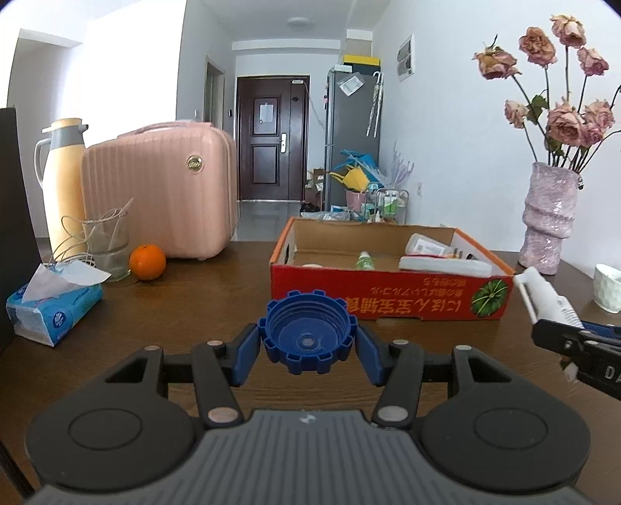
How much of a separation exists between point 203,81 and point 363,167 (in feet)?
6.905

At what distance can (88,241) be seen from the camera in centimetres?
38.3

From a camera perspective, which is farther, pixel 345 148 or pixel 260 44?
pixel 260 44

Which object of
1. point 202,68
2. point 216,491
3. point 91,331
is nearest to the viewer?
point 216,491

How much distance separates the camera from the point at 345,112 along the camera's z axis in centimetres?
266.6

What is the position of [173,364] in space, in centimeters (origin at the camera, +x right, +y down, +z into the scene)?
(-4.8, 3.7, 8.9)

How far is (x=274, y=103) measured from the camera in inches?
161.32

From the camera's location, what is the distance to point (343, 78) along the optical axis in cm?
250.8

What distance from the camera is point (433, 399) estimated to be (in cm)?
22.2

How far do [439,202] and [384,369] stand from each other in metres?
1.609

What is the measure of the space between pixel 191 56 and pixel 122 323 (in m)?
3.019

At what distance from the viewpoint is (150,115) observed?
217.2cm

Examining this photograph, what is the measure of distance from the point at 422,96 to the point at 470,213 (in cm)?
98.4

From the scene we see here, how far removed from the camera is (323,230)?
530 millimetres

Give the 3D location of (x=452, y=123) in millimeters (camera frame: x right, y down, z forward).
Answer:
(753, -713, 1274)

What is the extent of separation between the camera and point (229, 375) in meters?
0.093

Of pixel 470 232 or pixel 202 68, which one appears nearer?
pixel 470 232

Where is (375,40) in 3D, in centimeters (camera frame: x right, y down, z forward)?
(77.3, -255.7, 262.5)

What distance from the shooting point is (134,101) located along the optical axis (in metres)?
2.096

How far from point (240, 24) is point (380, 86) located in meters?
2.118

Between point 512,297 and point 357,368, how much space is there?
0.324 meters

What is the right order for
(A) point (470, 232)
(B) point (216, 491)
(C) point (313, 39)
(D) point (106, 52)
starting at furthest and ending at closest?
(C) point (313, 39) → (D) point (106, 52) → (A) point (470, 232) → (B) point (216, 491)

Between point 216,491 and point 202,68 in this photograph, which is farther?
point 202,68
